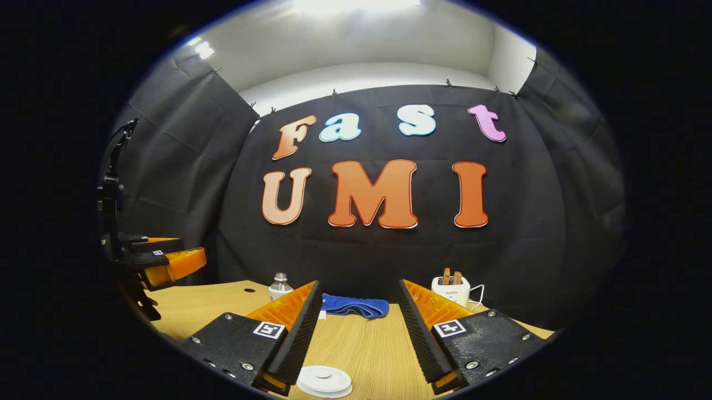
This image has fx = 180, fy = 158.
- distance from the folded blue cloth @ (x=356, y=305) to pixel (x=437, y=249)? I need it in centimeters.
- 38.9cm
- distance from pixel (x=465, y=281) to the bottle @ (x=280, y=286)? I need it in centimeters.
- 54.4cm
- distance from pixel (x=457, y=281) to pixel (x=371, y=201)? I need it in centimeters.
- 47.4cm
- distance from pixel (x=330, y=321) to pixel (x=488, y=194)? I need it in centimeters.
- 79.6cm
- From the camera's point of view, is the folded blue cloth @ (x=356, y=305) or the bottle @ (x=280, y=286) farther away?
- The folded blue cloth
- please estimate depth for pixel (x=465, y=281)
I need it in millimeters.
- 445mm
